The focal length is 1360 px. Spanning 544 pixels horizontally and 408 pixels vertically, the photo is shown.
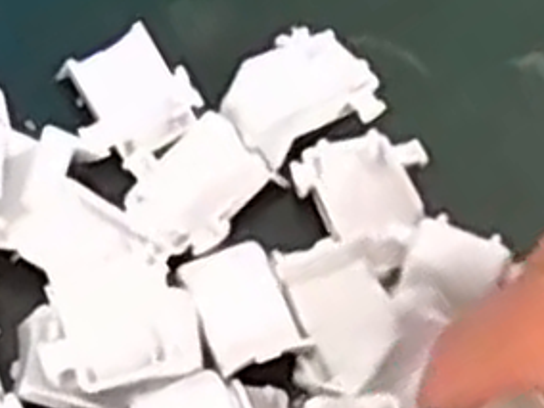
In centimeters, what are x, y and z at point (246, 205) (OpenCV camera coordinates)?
(-0.6, 0.0, 31.4)

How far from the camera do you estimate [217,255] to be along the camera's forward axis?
0.994 ft

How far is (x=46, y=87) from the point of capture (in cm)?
33.3

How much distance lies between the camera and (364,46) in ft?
1.111

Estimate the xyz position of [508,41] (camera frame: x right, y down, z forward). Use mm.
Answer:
(57, -40, 346)

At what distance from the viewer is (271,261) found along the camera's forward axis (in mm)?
301

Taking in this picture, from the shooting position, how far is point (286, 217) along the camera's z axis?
31.2 centimetres

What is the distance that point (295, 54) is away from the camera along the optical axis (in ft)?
1.094

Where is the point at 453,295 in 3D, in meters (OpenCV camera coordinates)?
(0.036, 0.019, 0.284)

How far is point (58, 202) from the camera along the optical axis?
0.301 metres

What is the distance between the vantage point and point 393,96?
0.328 metres

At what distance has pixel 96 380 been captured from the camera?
273 mm
